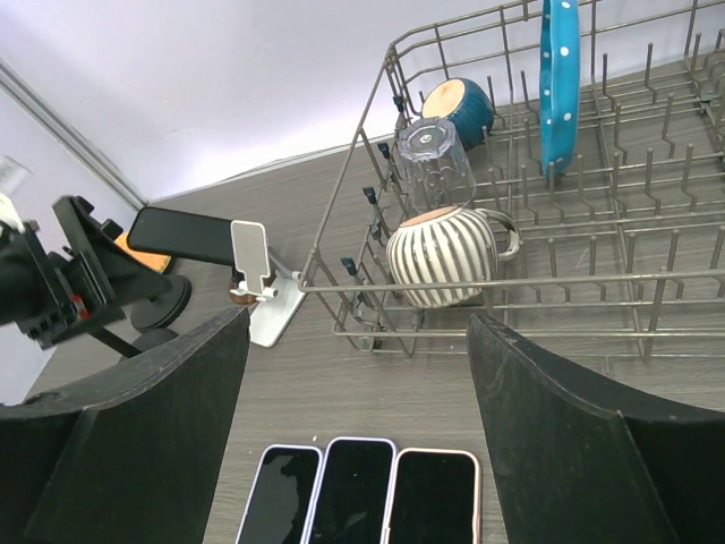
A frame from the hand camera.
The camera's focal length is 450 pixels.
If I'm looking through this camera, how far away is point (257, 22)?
Roughly 0.673 meters.
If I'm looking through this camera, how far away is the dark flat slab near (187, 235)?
Roughly 0.590 meters.
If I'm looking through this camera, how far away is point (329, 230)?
Roughly 0.668 meters.
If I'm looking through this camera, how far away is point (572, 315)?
Roughly 0.429 meters.
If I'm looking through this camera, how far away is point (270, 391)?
Roughly 0.525 meters.
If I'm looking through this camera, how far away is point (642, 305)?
Roughly 0.405 meters.
